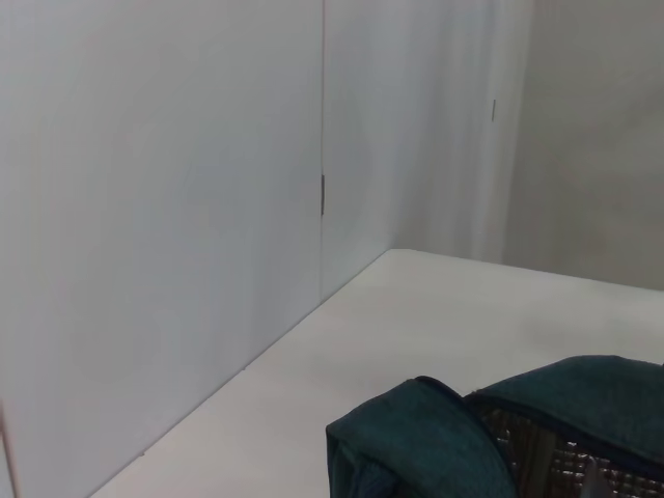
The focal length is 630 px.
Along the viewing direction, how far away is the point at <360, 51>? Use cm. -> 64.2 cm
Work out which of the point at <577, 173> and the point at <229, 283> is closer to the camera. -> the point at <229, 283>
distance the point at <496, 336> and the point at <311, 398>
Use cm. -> 23.0 cm
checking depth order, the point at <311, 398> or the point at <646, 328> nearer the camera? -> the point at <311, 398>
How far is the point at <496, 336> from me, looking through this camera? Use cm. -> 66.6 cm
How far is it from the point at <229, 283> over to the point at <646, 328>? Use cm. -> 46.8 cm
